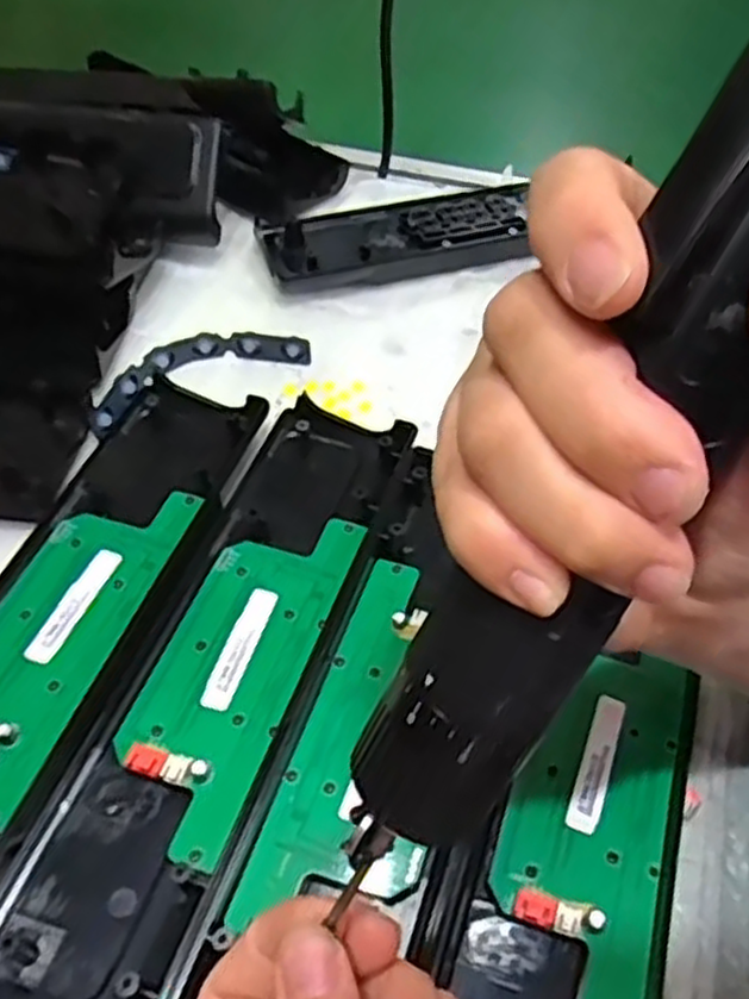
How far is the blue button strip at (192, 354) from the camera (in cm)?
43.0
